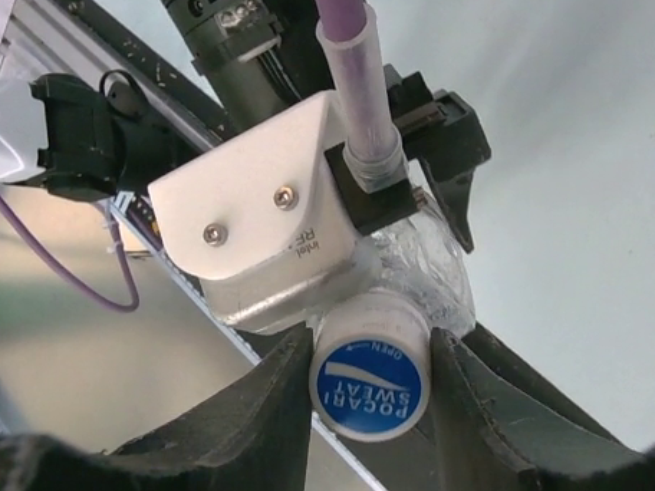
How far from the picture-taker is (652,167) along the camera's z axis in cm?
33.2

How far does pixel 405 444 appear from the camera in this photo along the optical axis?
0.420 m

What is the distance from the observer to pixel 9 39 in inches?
27.45

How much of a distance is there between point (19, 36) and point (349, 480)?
24.30 inches

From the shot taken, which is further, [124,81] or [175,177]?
[124,81]

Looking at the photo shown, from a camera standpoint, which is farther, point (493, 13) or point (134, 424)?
point (134, 424)

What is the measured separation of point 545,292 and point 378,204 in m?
0.275

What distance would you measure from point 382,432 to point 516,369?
11.04 inches

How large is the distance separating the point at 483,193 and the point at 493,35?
0.109 metres

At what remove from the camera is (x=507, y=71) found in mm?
382

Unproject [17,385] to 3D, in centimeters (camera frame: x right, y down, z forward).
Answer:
(-37.9, 17.3, 70.8)

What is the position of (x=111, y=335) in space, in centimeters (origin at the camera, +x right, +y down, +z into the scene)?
(-22.9, 9.6, 61.2)

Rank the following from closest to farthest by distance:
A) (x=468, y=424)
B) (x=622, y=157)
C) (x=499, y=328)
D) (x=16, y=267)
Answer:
(x=468, y=424) → (x=622, y=157) → (x=499, y=328) → (x=16, y=267)

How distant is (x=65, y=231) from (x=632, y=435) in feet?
1.960

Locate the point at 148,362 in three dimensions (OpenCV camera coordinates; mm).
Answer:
(-181, 119, 580)

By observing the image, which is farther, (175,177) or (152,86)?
(152,86)

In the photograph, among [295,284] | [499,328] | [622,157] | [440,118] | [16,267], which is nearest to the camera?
[295,284]

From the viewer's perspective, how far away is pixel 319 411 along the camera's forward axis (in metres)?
0.131

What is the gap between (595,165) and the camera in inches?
13.79

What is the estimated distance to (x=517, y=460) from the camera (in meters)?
0.064

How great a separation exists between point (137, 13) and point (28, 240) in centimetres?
27.4

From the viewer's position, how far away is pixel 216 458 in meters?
0.068

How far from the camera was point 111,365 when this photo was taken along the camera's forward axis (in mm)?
612
